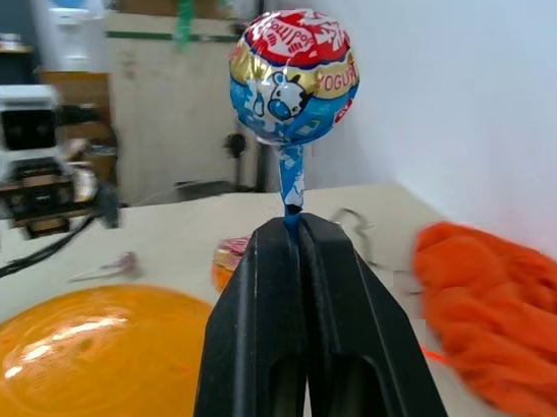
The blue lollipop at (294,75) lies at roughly 9 cm from the camera.
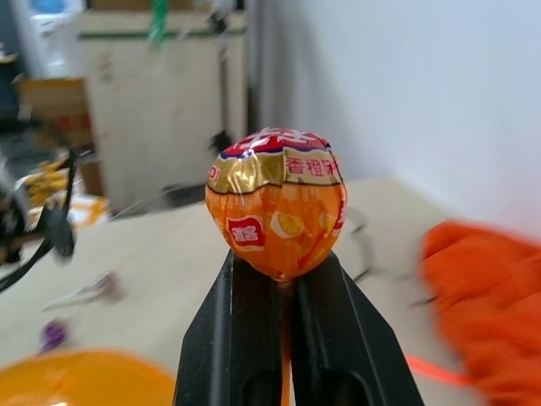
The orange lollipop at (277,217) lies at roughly 7 cm from the camera.
